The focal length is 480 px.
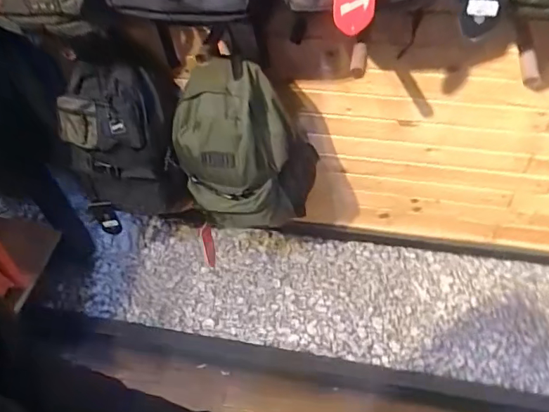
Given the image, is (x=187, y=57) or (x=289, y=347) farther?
(x=289, y=347)

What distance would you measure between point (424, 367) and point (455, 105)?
71.0 centimetres

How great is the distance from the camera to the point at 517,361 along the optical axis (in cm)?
128.6

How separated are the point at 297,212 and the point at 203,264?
513 mm

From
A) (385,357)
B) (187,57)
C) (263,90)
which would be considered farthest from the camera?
(385,357)

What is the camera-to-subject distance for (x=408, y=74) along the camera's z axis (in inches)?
41.20

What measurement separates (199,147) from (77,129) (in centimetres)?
31.8

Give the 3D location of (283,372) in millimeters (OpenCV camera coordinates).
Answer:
(26, 483, 1378)

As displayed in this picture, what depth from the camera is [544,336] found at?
4.310 feet

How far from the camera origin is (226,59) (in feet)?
3.575

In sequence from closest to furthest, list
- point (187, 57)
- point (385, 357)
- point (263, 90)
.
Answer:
1. point (263, 90)
2. point (187, 57)
3. point (385, 357)

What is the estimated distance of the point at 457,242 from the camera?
1.457 metres

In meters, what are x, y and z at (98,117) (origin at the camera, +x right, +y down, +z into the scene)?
(-0.420, -0.211, 1.132)

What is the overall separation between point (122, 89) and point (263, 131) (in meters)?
0.348

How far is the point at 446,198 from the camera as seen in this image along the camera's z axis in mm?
1355

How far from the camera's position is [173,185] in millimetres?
1219

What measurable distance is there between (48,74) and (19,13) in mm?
311

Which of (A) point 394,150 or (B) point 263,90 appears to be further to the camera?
(A) point 394,150

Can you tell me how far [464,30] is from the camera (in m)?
0.756

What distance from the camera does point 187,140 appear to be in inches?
43.52

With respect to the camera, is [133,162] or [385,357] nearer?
[133,162]

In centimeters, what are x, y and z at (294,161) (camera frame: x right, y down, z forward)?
(4.8, -10.6, 113.4)

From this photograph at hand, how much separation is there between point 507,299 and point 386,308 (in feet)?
1.126
